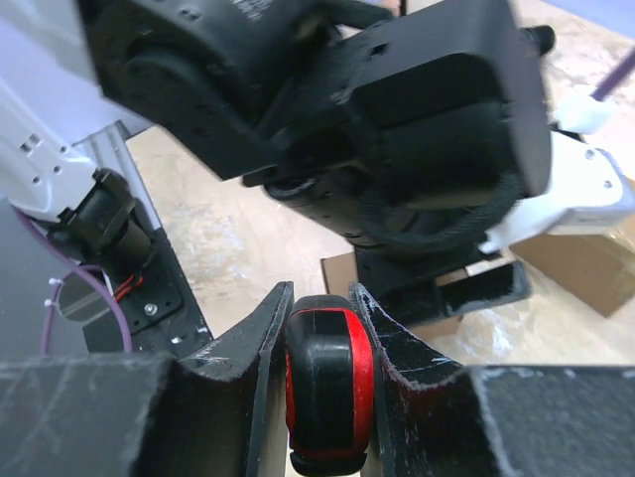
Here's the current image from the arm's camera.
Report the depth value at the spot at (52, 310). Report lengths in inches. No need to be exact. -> 19 in
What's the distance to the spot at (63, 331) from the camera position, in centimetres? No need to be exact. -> 45 cm
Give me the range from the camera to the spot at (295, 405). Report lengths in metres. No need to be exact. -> 0.08 m
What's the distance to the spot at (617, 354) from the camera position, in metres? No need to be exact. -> 0.35 m
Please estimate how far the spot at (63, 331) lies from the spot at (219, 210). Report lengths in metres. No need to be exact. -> 0.23 m
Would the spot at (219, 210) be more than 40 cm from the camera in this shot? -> yes
